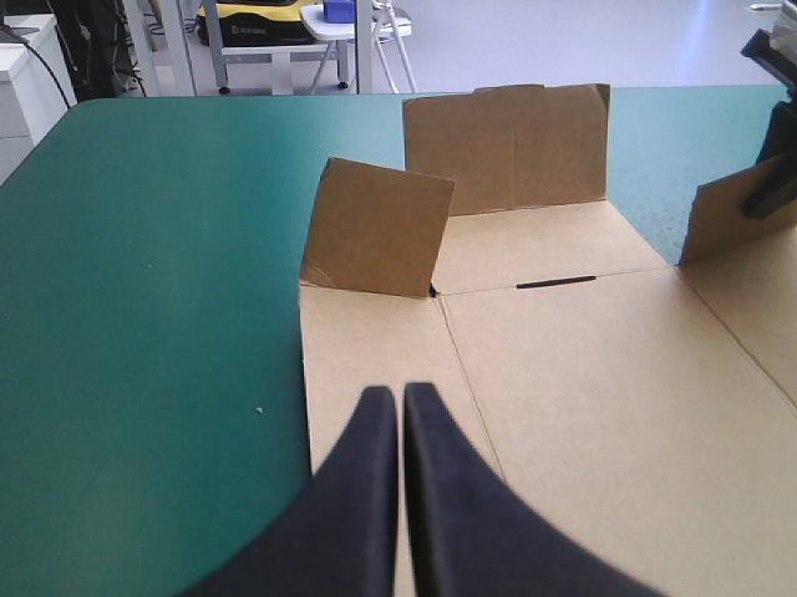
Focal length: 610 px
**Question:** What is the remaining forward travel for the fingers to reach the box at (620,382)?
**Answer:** 22.5 cm

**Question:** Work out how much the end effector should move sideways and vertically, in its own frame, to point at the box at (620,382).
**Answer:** right 13.9 cm, down 12.7 cm

